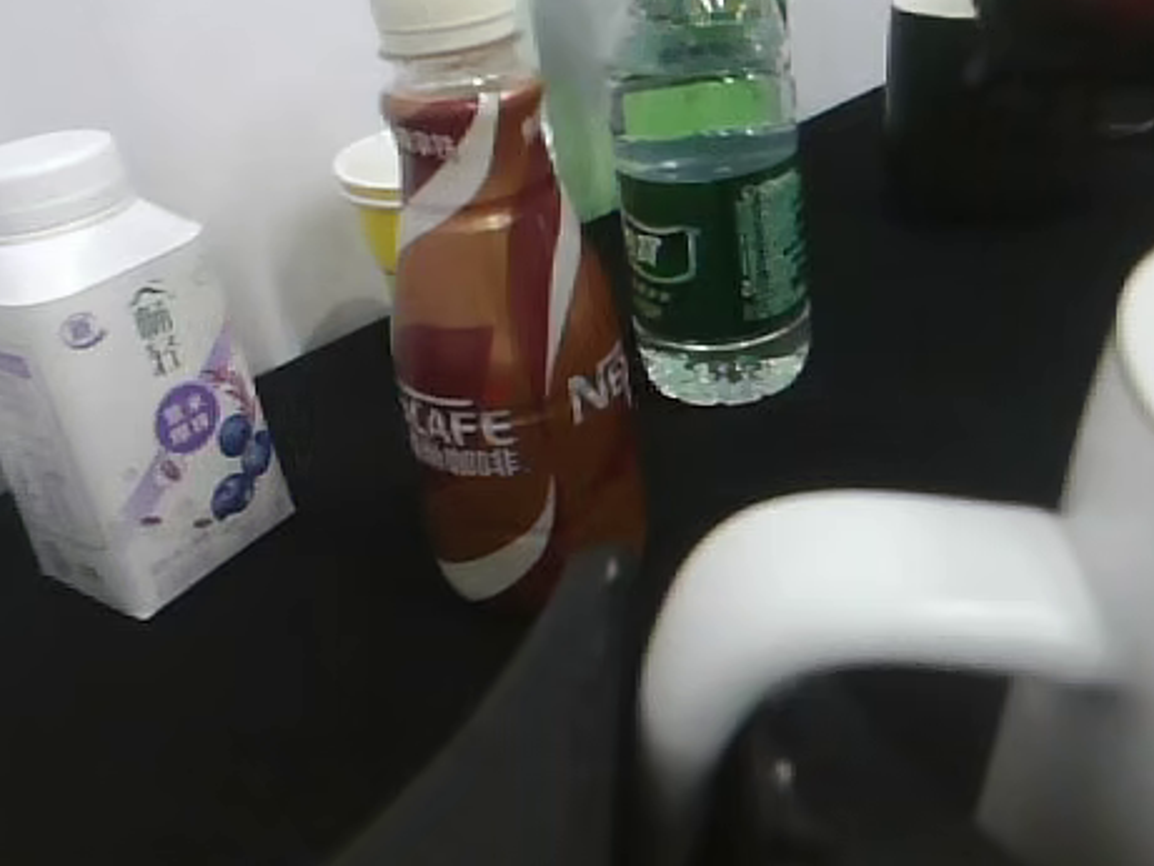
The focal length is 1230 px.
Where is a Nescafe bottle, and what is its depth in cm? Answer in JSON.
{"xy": [501, 306], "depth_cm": 28.0}
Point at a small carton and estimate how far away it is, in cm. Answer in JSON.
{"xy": [108, 369], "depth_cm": 31.4}
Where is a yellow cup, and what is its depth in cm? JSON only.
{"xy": [366, 183], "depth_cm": 39.0}
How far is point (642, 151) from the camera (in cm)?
37.1
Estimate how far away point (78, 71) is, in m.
0.398
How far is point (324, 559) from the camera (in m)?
0.345
